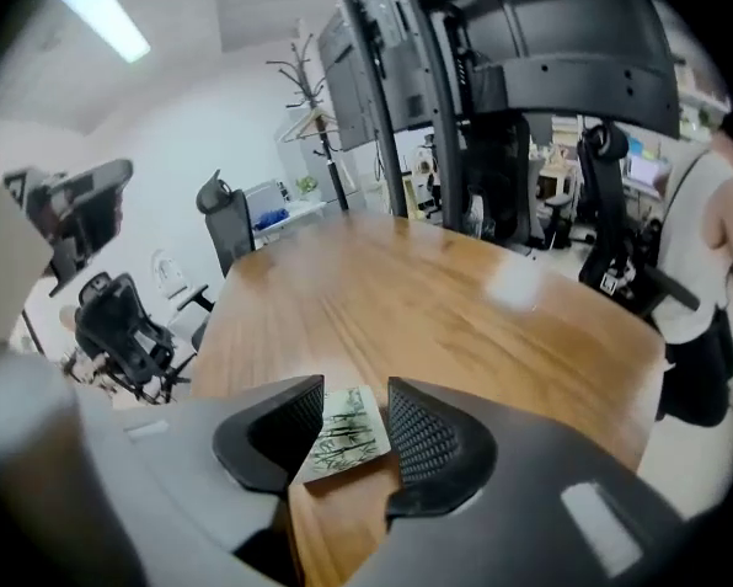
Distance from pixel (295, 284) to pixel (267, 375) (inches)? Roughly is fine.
8
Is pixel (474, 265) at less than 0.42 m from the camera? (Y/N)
Y
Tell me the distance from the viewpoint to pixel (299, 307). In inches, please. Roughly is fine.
12
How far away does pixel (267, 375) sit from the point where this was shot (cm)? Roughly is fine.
20
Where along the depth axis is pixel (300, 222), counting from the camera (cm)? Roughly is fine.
107
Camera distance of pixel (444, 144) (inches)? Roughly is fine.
12
